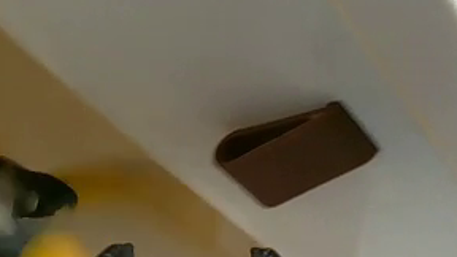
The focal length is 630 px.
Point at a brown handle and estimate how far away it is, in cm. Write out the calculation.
Pixel: (297, 153)
Edge pixels: (234, 179), (355, 120)
Span in the image = √((355 − 234)² + (179 − 120)²) = 135 px
True span ≈ 3.3 cm
Depth = focal length × true span / span in the image = 630 × 3.3 / 135 = 15.4 cm
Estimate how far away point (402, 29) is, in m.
0.115
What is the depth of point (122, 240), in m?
0.252
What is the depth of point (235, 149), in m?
0.155
